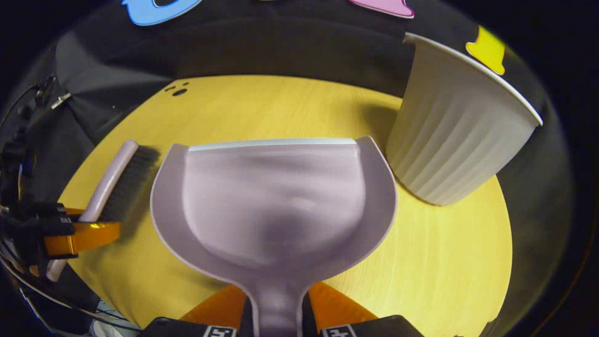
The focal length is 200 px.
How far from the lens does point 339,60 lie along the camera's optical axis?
0.412 metres

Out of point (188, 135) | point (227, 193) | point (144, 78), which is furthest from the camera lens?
point (144, 78)

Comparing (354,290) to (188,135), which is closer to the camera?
(354,290)

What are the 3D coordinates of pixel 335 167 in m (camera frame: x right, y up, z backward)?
(0.031, 0.001, -0.164)

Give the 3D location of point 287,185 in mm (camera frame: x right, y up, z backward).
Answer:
(-9, -16, -159)

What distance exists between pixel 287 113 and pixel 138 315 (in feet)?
1.564

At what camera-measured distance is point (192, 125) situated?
0.378 m

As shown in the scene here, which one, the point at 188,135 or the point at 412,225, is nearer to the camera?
the point at 412,225

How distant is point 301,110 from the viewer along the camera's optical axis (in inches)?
15.87

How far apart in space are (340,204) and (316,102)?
34.1 cm

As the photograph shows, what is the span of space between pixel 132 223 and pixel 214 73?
55.1cm

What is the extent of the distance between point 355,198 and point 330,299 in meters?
0.093

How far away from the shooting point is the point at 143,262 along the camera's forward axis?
0.543 feet

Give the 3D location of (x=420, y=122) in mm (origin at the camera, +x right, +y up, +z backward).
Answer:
(137, 63, -188)

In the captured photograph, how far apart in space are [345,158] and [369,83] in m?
0.410

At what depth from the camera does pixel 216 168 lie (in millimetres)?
162

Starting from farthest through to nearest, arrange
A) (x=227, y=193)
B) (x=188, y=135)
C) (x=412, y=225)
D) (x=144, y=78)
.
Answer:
1. (x=144, y=78)
2. (x=188, y=135)
3. (x=412, y=225)
4. (x=227, y=193)

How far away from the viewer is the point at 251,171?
0.162m

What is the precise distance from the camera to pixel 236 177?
160 millimetres

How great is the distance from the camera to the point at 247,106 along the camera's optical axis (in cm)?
41.4

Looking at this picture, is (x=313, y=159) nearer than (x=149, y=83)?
Yes

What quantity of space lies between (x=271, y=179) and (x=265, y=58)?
0.464 m

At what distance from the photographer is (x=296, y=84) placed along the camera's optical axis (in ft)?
1.563
